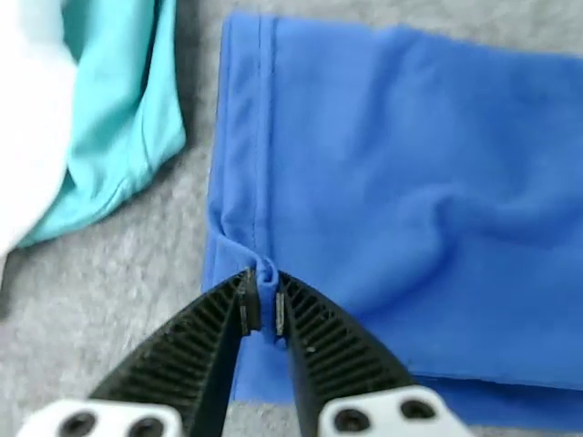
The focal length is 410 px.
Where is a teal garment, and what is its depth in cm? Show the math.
Pixel: (128, 127)
Edges: (73, 117), (185, 138)
Apparent size = √((185 − 73)² + (138 − 117)²) = 114 px
True size ≈ 4.4 cm
Distance from the camera = focal length × true size ÷ apparent size = 410 × 4.4 ÷ 114 = 15.8 cm
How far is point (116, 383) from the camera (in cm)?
8.3
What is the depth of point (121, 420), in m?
0.07
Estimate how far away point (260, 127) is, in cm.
16.6
